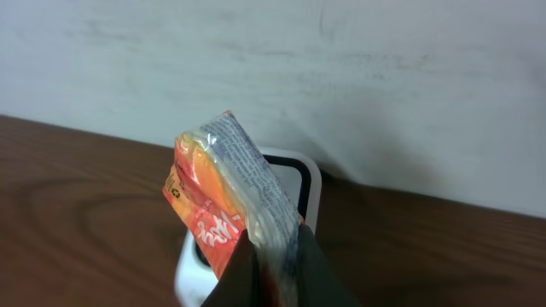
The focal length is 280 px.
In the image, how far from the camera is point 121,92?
28.3cm

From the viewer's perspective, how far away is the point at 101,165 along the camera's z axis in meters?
0.343

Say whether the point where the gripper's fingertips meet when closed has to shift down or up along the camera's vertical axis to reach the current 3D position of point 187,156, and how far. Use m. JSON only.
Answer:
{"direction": "up", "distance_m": 0.033}

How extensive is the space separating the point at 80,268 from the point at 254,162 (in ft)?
0.859

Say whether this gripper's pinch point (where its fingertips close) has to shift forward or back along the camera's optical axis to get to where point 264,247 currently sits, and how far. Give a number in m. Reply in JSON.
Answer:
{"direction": "back", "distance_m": 0.018}

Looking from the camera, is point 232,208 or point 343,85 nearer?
point 232,208

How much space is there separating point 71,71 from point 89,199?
5.51 inches

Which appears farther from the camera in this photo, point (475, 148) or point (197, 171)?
point (475, 148)

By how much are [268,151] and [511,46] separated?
164mm

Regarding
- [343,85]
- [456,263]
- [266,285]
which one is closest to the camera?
[266,285]

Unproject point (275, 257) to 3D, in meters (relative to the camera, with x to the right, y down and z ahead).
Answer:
(0.002, 0.029, 0.077)

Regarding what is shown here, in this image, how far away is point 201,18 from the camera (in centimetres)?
19.6

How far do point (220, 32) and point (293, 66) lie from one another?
0.058 m

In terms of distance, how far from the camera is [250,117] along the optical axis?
0.824ft

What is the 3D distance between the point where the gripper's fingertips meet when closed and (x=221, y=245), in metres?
0.018

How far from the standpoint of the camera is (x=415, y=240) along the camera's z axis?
25.3 cm

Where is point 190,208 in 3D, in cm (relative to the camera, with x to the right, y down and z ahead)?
(-3.0, 2.1, 10.6)

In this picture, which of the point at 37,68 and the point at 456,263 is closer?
the point at 456,263

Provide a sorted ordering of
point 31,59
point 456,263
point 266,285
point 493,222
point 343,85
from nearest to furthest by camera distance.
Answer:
point 266,285, point 343,85, point 456,263, point 493,222, point 31,59

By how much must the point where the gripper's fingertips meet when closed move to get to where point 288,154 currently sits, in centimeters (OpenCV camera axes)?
(1.5, -3.3, 12.4)

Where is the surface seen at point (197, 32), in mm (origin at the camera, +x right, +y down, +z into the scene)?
(-54, -89, 205)

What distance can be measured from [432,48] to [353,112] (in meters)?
0.068

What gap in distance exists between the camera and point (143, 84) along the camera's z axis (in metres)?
0.264

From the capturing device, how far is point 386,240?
25.6 cm

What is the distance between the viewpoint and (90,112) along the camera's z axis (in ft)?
1.071

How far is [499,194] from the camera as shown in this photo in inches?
8.97

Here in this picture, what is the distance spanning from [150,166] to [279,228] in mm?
293
